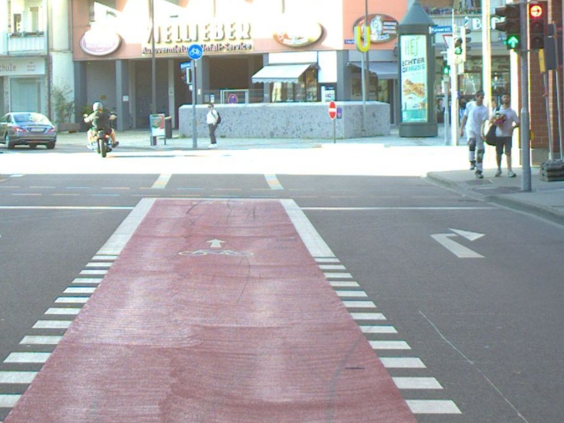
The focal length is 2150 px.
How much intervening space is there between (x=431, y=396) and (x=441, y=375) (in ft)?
3.29

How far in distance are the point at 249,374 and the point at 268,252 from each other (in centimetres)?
1041

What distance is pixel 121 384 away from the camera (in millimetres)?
11895

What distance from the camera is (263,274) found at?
19.6 meters

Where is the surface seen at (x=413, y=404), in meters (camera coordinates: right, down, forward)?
(0.68, 1.00, 11.27)

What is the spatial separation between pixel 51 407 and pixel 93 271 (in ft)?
29.4

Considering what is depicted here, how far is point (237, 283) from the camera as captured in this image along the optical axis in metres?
18.8

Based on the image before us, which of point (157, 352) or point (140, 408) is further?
point (157, 352)

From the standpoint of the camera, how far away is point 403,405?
11.2 metres

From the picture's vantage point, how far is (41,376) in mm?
12118

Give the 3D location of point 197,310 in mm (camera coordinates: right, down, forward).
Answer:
(-634, 735, 16195)

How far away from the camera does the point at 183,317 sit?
15643mm

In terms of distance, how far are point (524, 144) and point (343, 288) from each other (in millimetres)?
24747

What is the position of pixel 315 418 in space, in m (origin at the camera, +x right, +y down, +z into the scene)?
(0.16, 1.01, 10.64)

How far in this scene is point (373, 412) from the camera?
1091 cm

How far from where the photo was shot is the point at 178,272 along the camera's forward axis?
19.9 metres

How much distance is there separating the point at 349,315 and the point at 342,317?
0.22 metres

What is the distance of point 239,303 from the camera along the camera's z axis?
55.3 ft

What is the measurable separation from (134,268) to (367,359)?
7.25 metres

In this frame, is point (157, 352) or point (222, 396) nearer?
point (222, 396)

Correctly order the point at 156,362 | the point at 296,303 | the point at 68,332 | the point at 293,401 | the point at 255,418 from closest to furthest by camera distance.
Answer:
the point at 255,418 → the point at 293,401 → the point at 156,362 → the point at 68,332 → the point at 296,303

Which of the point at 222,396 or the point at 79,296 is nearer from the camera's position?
the point at 222,396

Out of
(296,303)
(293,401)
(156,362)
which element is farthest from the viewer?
(296,303)
